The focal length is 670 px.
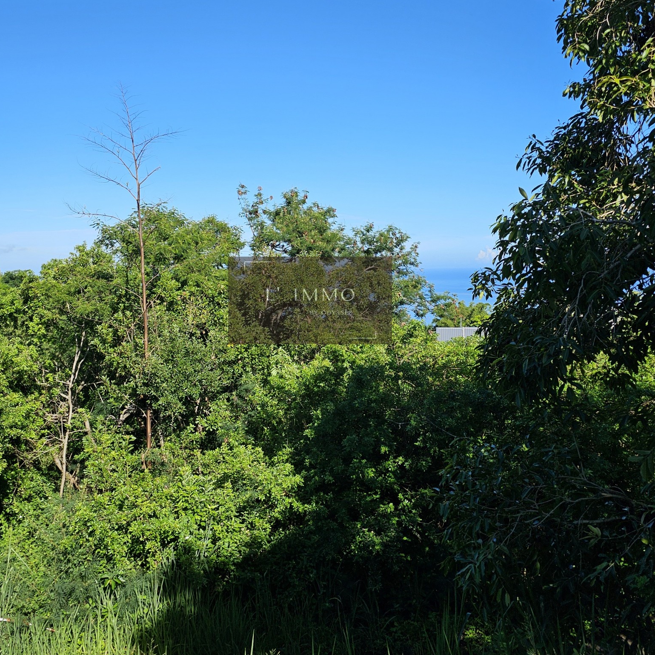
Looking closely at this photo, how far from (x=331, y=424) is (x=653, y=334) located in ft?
14.7

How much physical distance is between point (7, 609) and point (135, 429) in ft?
26.2

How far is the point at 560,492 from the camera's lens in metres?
3.74

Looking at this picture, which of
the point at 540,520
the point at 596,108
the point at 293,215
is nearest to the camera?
the point at 540,520

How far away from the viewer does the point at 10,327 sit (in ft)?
45.9

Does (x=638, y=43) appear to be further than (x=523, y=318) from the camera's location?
Yes

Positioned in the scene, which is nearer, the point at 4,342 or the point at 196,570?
the point at 196,570

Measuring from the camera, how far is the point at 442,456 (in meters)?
7.62

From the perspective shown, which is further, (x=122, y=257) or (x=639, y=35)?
(x=122, y=257)

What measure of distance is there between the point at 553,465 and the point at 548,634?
924 millimetres

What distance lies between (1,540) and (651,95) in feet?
29.4

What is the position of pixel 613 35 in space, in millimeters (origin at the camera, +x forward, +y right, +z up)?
(4592, 1960, 2008)

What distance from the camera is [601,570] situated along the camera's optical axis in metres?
3.28

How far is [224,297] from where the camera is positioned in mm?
14658

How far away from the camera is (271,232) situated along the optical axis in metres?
20.9

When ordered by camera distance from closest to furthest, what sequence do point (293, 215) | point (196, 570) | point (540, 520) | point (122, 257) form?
point (540, 520)
point (196, 570)
point (122, 257)
point (293, 215)

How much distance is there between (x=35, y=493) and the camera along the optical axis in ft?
39.3

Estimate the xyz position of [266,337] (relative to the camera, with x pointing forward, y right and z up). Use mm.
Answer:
(16849, -1530, -240)

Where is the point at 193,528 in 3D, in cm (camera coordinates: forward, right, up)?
(706, -139, -209)

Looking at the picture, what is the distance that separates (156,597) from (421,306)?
16276 millimetres

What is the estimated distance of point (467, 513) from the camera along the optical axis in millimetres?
3872

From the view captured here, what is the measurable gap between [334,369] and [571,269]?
5204 mm

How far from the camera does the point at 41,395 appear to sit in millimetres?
13057
